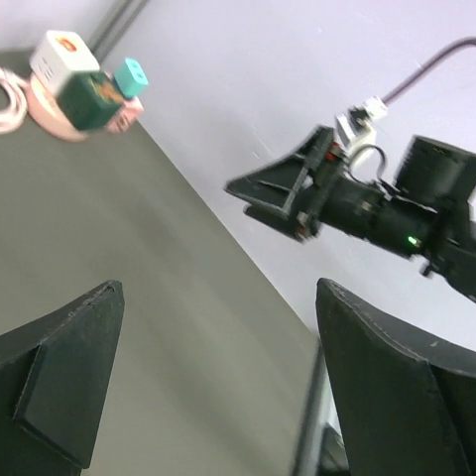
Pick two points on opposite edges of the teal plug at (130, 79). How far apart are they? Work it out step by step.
Real size ≈ 4.4 cm
Endpoints: (119, 67), (141, 90)
Apparent size = √((141 − 119)² + (90 − 67)²) = 32 px
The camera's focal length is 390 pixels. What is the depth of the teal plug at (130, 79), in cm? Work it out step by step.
Distance from the camera = focal length × real size / apparent size = 390 × 4.4 / 32 = 53.6 cm
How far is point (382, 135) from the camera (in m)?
0.601
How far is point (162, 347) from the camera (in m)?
0.488
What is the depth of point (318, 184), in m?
0.411
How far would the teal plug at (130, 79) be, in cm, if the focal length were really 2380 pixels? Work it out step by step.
Distance from the camera = focal length × real size / apparent size = 2380 × 4.4 / 32 = 327.2 cm
